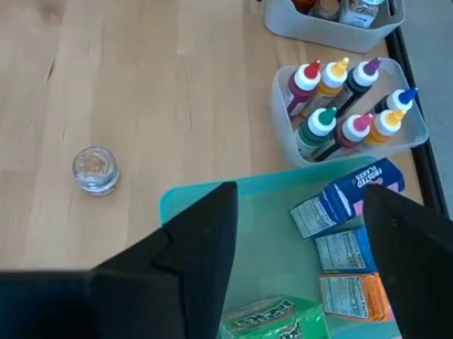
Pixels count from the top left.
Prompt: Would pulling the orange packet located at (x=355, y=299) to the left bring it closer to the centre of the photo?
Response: yes

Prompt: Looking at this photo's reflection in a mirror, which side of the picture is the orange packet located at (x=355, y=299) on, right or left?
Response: left

